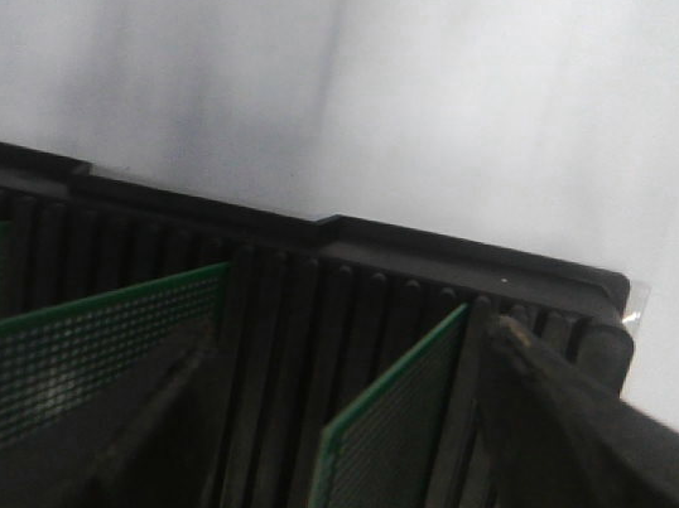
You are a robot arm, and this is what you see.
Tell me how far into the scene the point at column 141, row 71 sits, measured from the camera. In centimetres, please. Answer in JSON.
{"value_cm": 20.7}
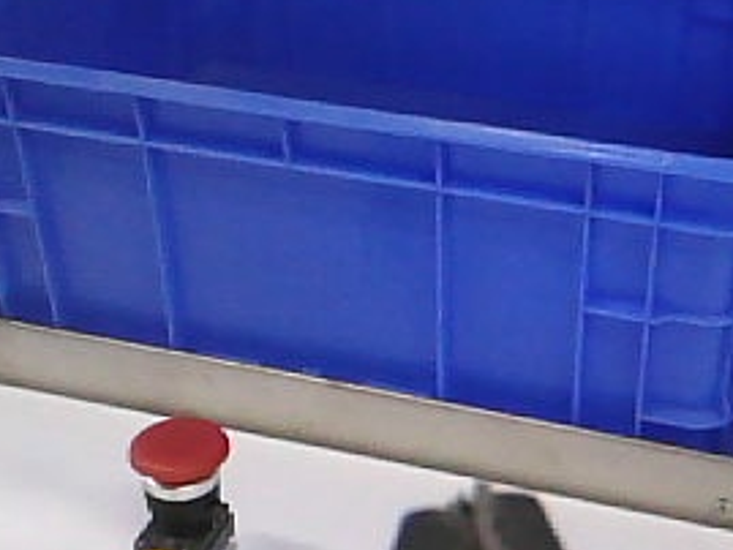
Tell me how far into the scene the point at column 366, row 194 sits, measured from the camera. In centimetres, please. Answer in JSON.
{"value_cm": 57.7}
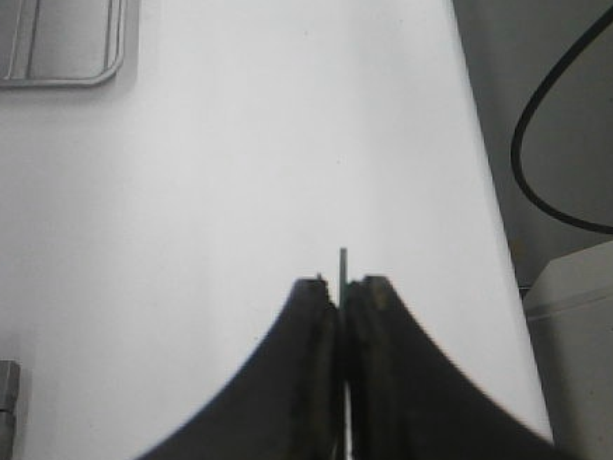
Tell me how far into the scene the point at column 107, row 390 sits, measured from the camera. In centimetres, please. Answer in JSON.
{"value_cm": 29.2}
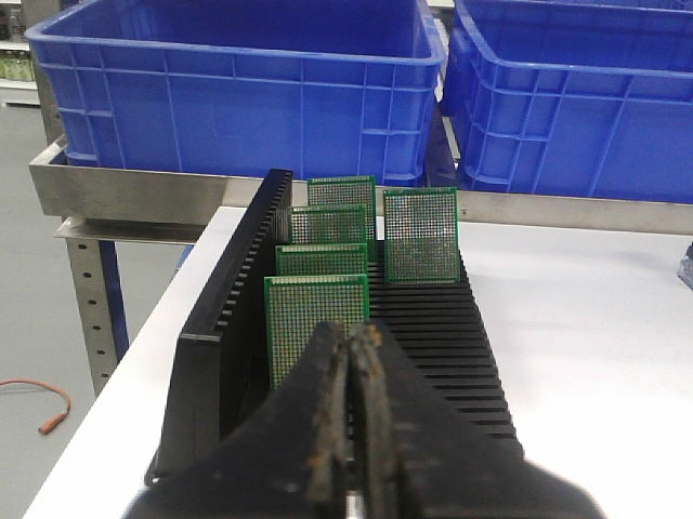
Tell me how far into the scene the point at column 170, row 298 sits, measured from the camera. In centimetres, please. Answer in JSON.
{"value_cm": 43.6}
